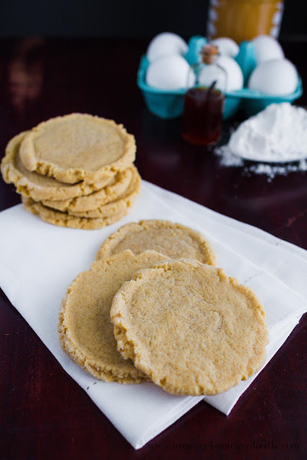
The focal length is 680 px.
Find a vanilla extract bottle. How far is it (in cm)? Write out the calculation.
Pixel: (205, 100)
Endpoints: (199, 144), (212, 44)
Apparent size = sqrt((212 - 199)^2 + (144 - 44)^2) = 101 px
Real size ≈ 8.7 cm
Distance from the camera = focal length * real size / apparent size = 680 * 8.7 / 101 = 58.6 cm
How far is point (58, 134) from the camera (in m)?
0.52
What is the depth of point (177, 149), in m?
0.60
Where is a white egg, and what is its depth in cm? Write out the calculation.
Pixel: (274, 77)
Endpoints: (248, 80), (297, 75)
Apparent size = sqrt((297 - 248)^2 + (80 - 75)^2) = 49 px
Real size ≈ 4.3 cm
Distance from the camera = focal length * real size / apparent size = 680 * 4.3 / 49 = 59.7 cm
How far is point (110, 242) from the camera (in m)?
0.48
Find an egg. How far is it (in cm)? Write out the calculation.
Pixel: (170, 73)
Endpoints: (146, 72), (194, 75)
Apparent size = sqrt((194 - 146)^2 + (75 - 72)^2) = 48 px
Real size ≈ 4.2 cm
Distance from the camera = focal length * real size / apparent size = 680 * 4.2 / 48 = 59.5 cm
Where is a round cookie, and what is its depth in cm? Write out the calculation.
Pixel: (189, 327)
Endpoints: (113, 300), (264, 356)
Apparent size = sqrt((264 - 113)^2 + (356 - 300)^2) = 161 px
Real size ≈ 9.7 cm
Distance from the camera = focal length * real size / apparent size = 680 * 9.7 / 161 = 41.0 cm
